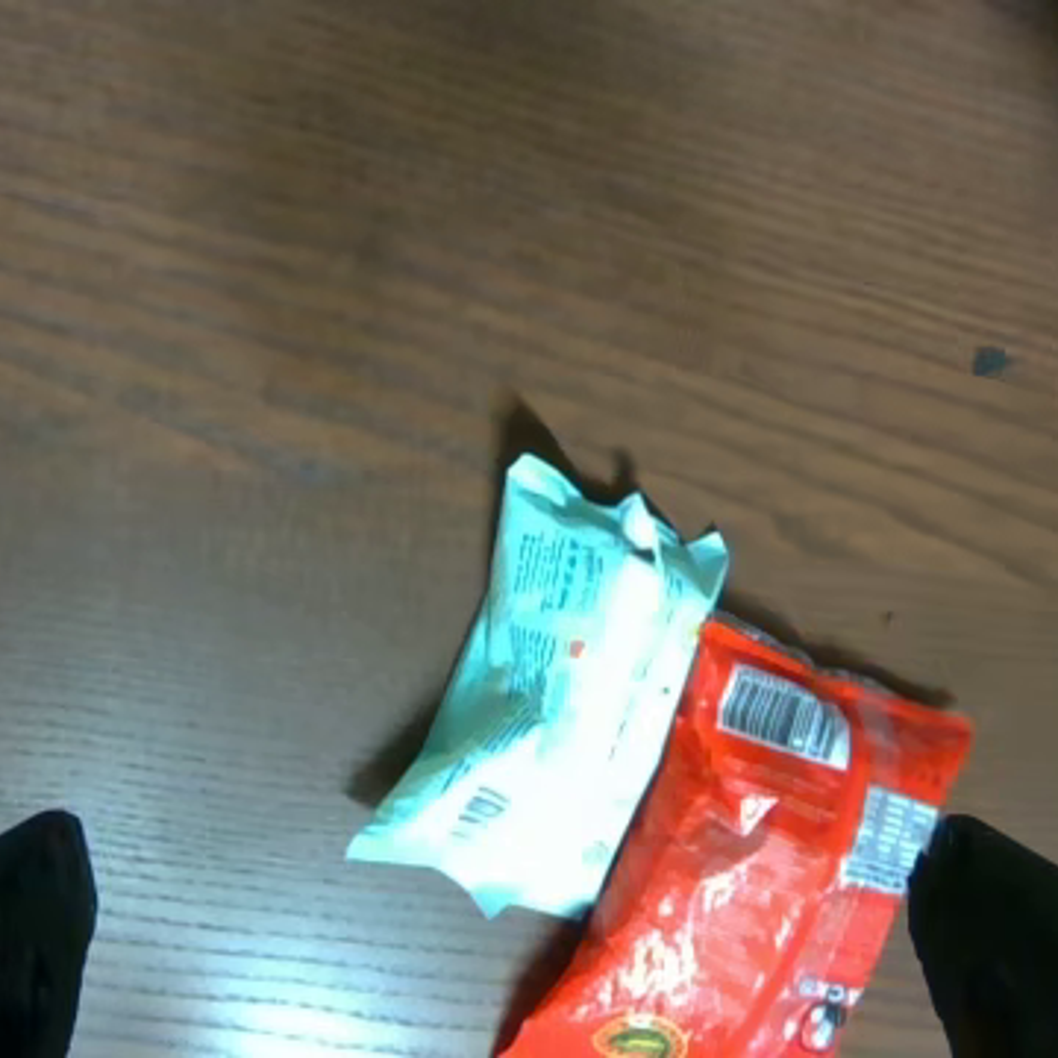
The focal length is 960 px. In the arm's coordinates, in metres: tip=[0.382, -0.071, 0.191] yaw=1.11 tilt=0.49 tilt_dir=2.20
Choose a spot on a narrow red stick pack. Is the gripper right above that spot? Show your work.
Narrow red stick pack: pixel (718, 971)
Spot straight below the gripper: (330, 624)
Error right in the picture ≈ 0.115 m
Error up in the picture ≈ -0.104 m
Picture right, in the arm's axes = (cos(yaw), sin(yaw)) = (cos(1.11), sin(1.11)) = (0.445, 0.896)
Picture up, in the arm's axes = (-sin(yaw), cos(yaw)) = (-0.896, 0.445)
Move = error right × picture right + error up × picture up = 0.115 × (0.445, 0.896) + (-0.104) × (-0.896, 0.445) = (0.144, 0.057) m
Goal = tip + move = (0.382, -0.071) + (0.144, 0.057) = (0.526, -0.014) m
Length of the move = √(0.144² + 0.057²) = 0.155 m
Lined up (within 0.02 m)? 0.155 ≥ 0.02, so no
